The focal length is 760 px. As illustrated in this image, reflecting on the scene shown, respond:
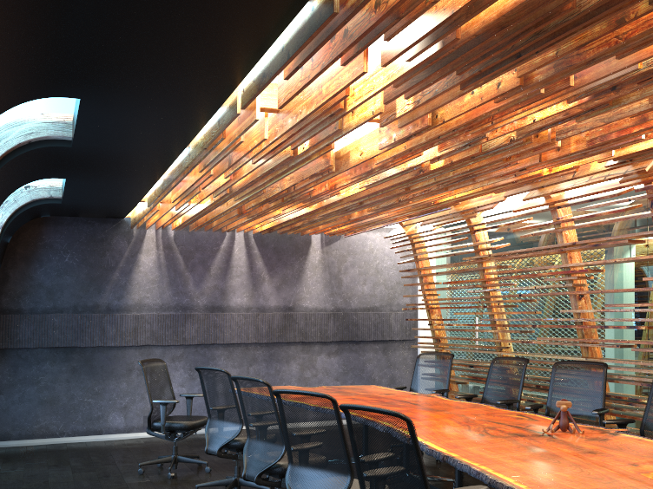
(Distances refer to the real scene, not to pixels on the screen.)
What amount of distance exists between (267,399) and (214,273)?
591cm

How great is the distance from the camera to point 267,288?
1189 centimetres

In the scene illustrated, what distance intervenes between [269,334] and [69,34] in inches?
328

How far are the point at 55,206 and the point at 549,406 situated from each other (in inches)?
249

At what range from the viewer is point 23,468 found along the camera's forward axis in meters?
8.96

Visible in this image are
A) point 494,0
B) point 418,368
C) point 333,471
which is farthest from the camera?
point 418,368

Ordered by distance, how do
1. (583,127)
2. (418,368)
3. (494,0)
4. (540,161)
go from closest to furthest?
(494,0) → (583,127) → (540,161) → (418,368)

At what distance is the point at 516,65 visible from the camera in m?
3.93

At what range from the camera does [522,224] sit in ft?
34.5

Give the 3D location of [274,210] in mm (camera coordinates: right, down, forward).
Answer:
(-623, -420, 9282)

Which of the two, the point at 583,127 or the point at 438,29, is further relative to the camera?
the point at 583,127

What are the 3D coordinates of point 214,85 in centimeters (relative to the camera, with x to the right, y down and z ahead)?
(-70, -100, 472)

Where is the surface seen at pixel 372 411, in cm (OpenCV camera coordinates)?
(23, 80, 390)

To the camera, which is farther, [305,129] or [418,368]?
[418,368]

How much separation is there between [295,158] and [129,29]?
2.62 metres

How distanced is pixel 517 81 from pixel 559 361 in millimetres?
4177

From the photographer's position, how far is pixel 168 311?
1135 centimetres

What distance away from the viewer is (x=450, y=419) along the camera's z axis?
6485 millimetres

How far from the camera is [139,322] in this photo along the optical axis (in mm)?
11181

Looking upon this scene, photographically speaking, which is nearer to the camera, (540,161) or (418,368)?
(540,161)

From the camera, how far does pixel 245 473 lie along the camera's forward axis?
6089mm

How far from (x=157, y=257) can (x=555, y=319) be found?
5890 millimetres

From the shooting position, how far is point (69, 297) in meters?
10.9
